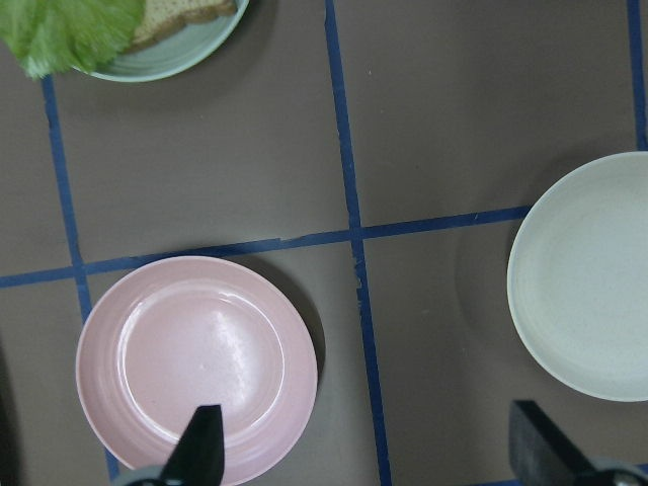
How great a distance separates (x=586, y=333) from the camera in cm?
39.7

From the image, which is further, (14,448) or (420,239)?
(14,448)

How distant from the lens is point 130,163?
40.3cm

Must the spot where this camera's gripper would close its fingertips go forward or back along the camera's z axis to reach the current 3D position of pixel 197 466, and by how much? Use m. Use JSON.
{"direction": "back", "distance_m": 0.042}

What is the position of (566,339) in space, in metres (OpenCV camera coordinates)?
(0.203, 0.080, 0.396)

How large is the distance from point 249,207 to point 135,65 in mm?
147

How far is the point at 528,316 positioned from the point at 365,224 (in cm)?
15.6

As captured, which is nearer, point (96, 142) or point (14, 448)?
point (96, 142)

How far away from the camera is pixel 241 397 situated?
0.418m

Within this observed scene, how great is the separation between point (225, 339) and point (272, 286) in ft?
0.236

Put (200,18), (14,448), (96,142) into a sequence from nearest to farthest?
(200,18)
(96,142)
(14,448)

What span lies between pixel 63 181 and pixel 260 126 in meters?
0.178

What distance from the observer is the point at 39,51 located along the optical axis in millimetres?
358

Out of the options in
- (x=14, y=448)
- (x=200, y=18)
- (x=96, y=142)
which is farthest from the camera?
(x=14, y=448)

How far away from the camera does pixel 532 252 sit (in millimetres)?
387

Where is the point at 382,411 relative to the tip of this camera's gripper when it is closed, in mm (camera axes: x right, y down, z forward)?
(37, 91, 257)

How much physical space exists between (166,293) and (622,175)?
388 millimetres

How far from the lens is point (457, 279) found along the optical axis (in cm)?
40.3

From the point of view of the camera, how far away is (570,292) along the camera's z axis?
395mm

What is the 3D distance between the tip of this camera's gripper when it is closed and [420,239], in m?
0.258

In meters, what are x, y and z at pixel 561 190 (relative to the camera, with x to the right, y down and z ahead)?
(0.185, -0.043, 0.369)

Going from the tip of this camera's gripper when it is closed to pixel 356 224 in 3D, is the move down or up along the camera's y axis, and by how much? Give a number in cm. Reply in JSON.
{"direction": "up", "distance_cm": 7.5}

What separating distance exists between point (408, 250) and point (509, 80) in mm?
163

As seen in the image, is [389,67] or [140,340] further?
[140,340]

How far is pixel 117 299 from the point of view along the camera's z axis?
1.302 feet

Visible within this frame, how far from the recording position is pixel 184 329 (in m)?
0.414

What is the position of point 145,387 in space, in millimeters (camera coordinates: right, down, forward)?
(-162, 127, 418)
